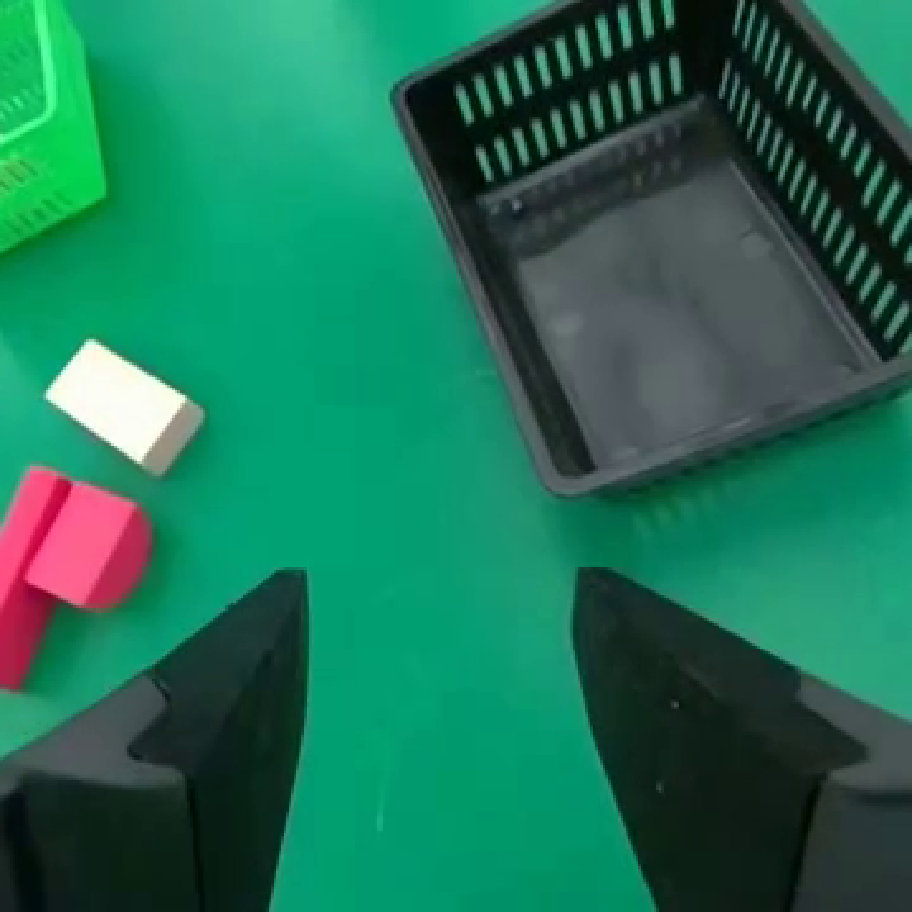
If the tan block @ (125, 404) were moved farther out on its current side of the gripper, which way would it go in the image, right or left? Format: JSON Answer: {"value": "left"}
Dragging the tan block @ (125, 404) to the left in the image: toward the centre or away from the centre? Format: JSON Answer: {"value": "away from the centre"}
